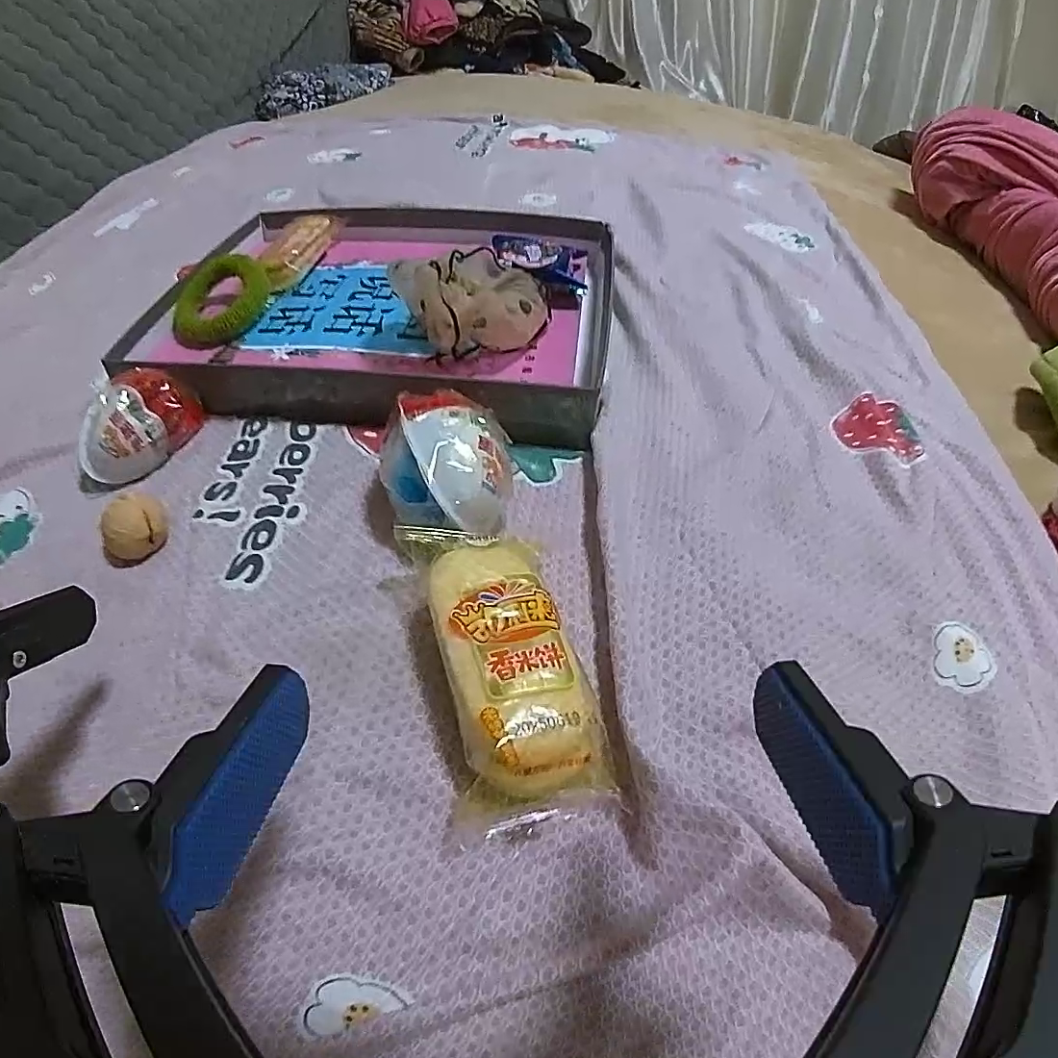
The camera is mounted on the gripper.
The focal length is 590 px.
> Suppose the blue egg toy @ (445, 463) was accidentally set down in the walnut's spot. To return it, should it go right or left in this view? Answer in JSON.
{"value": "right"}
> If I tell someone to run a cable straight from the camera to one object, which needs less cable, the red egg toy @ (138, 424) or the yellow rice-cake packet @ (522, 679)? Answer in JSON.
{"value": "the yellow rice-cake packet"}
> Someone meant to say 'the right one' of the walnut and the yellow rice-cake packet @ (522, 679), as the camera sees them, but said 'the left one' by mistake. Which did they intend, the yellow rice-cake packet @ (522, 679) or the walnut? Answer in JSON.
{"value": "the yellow rice-cake packet"}
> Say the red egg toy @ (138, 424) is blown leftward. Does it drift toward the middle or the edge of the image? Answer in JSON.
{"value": "the edge"}
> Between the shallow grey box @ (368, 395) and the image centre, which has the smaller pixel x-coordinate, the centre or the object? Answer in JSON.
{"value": "the object"}
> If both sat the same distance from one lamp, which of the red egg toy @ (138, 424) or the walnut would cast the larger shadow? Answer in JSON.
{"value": "the red egg toy"}
